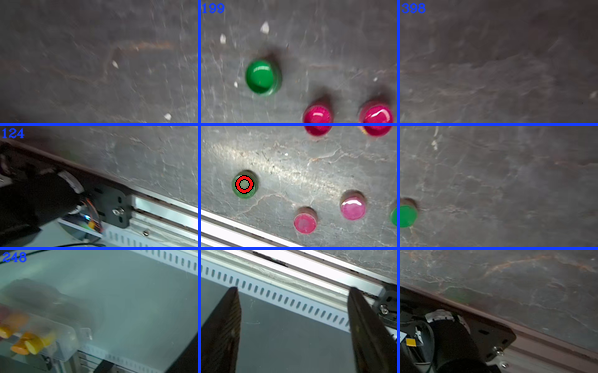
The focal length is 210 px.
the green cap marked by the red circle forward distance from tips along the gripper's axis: 185 mm
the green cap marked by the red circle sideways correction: 70 mm to the left
